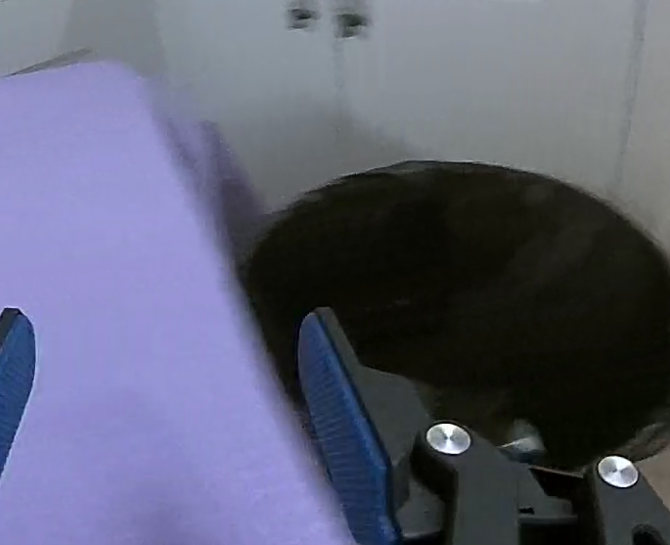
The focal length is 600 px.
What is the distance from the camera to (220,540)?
0.461 feet

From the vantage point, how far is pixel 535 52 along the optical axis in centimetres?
49.5

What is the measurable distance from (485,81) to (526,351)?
267 mm

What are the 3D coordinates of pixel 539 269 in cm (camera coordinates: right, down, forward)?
(14.5, 0.2, 41.0)

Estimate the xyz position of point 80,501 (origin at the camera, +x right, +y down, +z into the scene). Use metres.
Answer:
(-0.064, 0.064, 0.144)

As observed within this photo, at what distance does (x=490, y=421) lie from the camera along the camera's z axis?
1.371ft

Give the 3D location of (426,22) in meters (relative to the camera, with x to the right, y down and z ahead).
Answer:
(0.100, -0.238, 0.555)

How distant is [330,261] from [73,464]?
0.933 feet

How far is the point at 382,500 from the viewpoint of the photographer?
79 mm

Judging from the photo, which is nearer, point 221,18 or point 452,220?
point 452,220

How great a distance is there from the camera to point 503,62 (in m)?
0.523

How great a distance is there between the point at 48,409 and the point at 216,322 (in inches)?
2.53

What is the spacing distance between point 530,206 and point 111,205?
287mm

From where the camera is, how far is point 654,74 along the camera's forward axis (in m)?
0.427

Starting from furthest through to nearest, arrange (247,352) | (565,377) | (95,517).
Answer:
(565,377) > (247,352) > (95,517)

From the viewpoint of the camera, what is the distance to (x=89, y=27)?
79.7cm

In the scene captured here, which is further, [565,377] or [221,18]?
[221,18]

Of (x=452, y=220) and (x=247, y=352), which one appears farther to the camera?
(x=452, y=220)

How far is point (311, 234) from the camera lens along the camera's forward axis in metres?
0.404

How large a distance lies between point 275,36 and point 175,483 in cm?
65.4

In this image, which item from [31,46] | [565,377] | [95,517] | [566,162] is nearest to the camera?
[95,517]

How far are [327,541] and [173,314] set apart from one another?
10.0cm

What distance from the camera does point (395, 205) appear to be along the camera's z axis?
43.1cm
